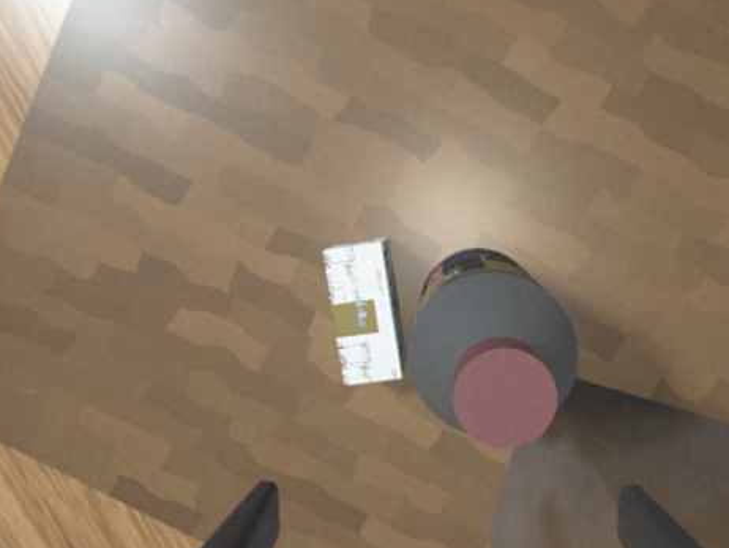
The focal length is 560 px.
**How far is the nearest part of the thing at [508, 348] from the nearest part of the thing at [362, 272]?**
0.011 m.

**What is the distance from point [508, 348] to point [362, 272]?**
0.121 m.

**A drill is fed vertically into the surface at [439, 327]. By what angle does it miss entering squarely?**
57 deg.

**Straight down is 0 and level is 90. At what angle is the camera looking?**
12 deg.

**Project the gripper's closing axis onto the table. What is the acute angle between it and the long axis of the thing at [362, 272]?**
82 deg.

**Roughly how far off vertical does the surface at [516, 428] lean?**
90 deg.

